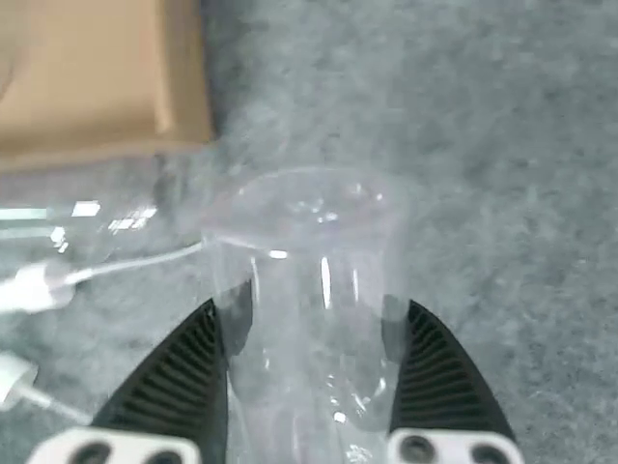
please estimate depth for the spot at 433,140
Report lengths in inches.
Approx. 8.4 in
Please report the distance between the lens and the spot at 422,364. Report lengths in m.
Approx. 0.103 m
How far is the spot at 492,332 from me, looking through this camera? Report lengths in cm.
Approx. 22.5 cm
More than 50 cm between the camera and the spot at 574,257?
No
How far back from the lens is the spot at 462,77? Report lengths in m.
Approx. 0.209 m
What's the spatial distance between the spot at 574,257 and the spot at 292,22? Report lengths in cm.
Approx. 18.1 cm
